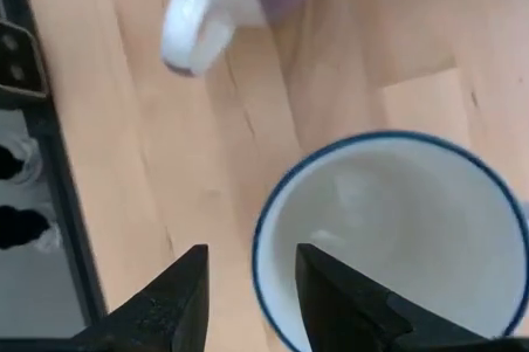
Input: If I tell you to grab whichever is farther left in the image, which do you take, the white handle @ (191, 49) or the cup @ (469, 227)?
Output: The white handle
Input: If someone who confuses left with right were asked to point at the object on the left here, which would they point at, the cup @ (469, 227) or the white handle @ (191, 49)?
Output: The cup
